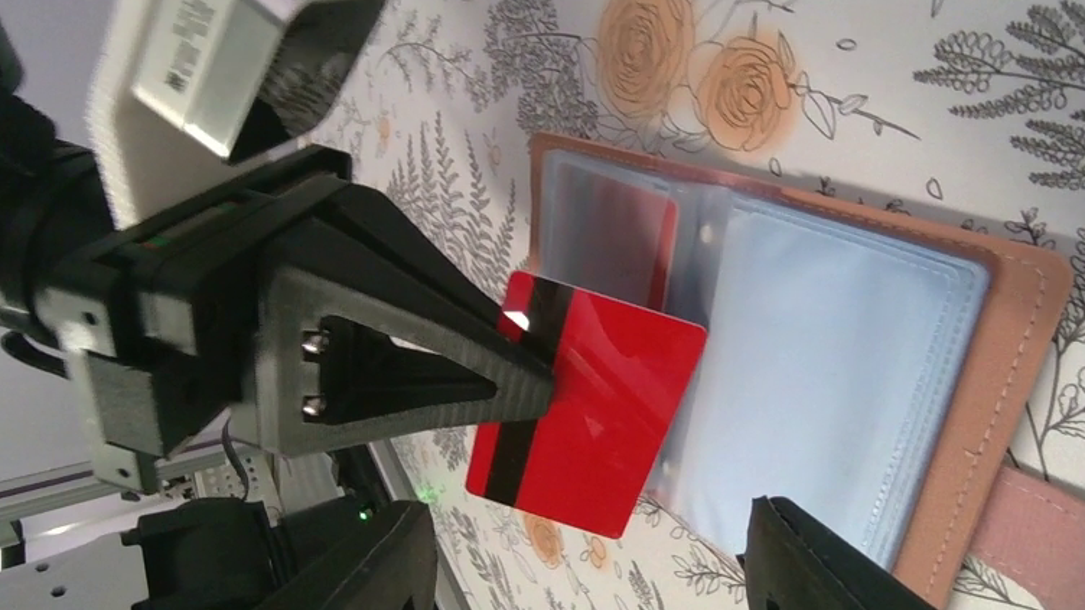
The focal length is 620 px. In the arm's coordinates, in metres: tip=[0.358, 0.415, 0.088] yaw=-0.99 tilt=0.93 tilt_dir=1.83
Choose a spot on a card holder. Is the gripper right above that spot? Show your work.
Card holder: pixel (976, 312)
Where the gripper would land: (845, 426)
Offset right in the image ~ 0.023 m
Offset up in the image ~ 0.028 m
Image right, in the arm's axes = (cos(yaw), sin(yaw)) = (cos(-0.99), sin(-0.99)) = (0.549, -0.836)
Image up, in the arm's axes = (-sin(yaw), cos(yaw)) = (0.836, 0.549)
Move = offset right * image right + offset up * image up = 0.023 * (0.549, -0.836) + 0.028 * (0.836, 0.549) = (0.036, -0.004) m
New position = tip + move = (0.358, 0.415) + (0.036, -0.004) = (0.394, 0.411) m
Distance to move = sqrt(0.036**2 + (-0.004)**2) = 0.036 m
Lined up (within 0.02 m)? 0.036 >= 0.02, so no
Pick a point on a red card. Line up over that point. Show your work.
Red card: pixel (559, 466)
Where the gripper would land: (845, 426)
Offset right in the image ~ -0.077 m
Offset up in the image ~ -0.031 m
Image right, in the arm's axes = (cos(yaw), sin(yaw)) = (cos(-0.99), sin(-0.99)) = (0.549, -0.836)
Image up, in the arm's axes = (-sin(yaw), cos(yaw)) = (0.836, 0.549)
Move = offset right * image right + offset up * image up = -0.077 * (0.549, -0.836) + (-0.031) * (0.836, 0.549) = (-0.068, 0.047) m
New position = tip + move = (0.358, 0.415) + (-0.068, 0.047) = (0.290, 0.462) m
Distance to move = sqrt((-0.068)**2 + 0.047**2) = 0.083 m
Lined up already (within 0.02 m)? 0.083 >= 0.02, so no
